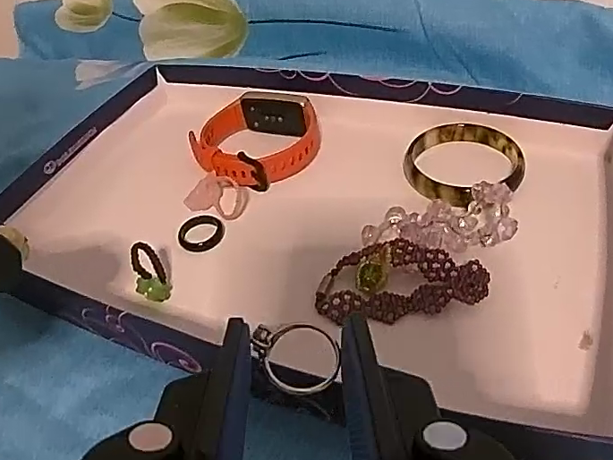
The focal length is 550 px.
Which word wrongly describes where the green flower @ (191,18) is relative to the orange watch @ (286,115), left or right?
right
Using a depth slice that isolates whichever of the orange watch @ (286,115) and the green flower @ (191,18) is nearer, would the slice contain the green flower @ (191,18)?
no
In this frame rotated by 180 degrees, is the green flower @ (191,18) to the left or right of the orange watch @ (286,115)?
right
